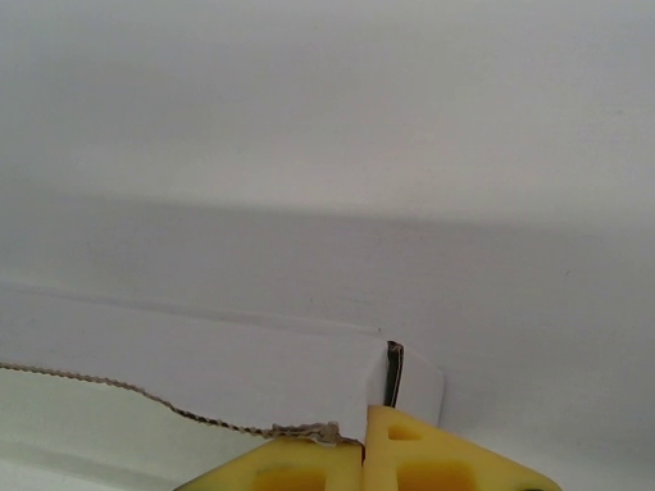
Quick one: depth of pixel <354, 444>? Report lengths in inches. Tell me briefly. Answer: Pixel <354, 444> appears at a camera distance of 3.0 inches.
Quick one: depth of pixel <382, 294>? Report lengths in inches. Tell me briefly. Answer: Pixel <382, 294> appears at a camera distance of 8.4 inches.
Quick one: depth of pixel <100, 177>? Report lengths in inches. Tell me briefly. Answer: Pixel <100, 177> appears at a camera distance of 11.2 inches.
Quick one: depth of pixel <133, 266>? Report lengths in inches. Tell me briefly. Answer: Pixel <133, 266> appears at a camera distance of 10.1 inches.
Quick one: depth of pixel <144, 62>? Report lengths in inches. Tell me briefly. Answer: Pixel <144, 62> appears at a camera distance of 12.1 inches.
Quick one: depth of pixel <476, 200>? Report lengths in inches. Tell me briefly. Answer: Pixel <476, 200> appears at a camera distance of 8.5 inches.
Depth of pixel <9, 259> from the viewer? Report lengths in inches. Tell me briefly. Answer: Relative to the camera, pixel <9, 259> sits at a depth of 11.1 inches.
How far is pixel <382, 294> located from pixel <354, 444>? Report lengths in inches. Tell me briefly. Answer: Between pixel <382, 294> and pixel <354, 444>, the distance is 5.5 inches.
